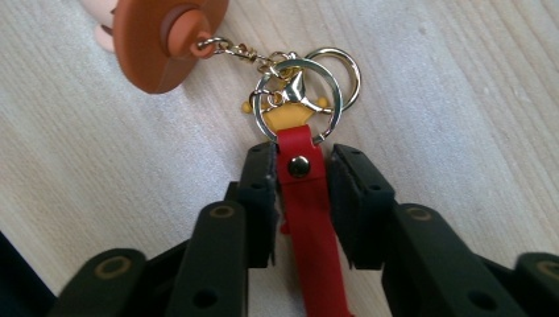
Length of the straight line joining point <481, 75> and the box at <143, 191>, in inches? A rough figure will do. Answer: no box visible
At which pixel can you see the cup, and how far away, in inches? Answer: no cup visible
